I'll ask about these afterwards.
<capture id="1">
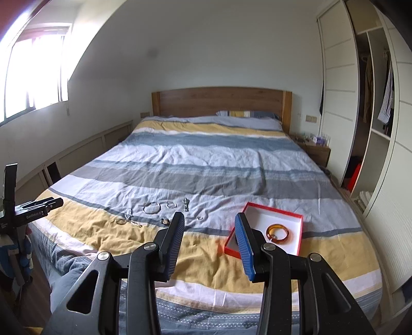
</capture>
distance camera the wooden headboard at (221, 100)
1.82 m.
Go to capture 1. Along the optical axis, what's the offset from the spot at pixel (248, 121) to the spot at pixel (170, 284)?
-1.31 m.
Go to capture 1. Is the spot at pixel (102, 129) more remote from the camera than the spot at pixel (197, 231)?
Yes.
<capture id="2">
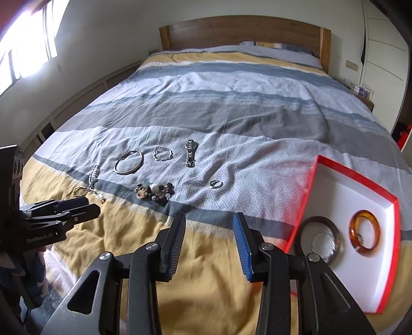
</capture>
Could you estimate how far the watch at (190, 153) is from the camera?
0.30 m.
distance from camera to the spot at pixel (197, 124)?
0.36 m.
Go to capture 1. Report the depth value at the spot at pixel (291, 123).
1.81 m.
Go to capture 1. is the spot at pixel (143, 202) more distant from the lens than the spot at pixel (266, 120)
No.
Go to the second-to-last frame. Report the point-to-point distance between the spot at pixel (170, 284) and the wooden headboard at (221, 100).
1.93 m.
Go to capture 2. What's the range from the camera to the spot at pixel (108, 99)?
0.69 m.
